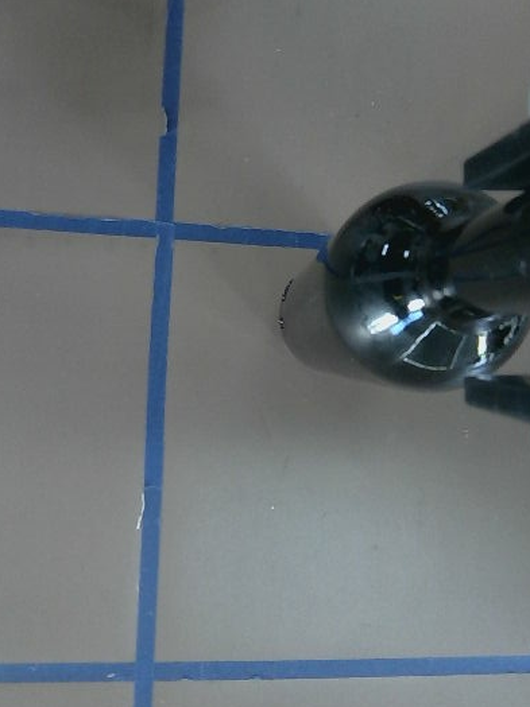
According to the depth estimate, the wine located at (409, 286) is 7 in from the camera.
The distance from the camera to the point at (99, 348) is 14 in.
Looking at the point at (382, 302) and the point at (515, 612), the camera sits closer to the point at (382, 302).
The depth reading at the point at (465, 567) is 15 in.
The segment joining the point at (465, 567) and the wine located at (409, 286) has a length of 10 in.
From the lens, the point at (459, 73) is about 15 in away.
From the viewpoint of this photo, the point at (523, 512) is 15 in away.
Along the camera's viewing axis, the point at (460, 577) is 14 in out.
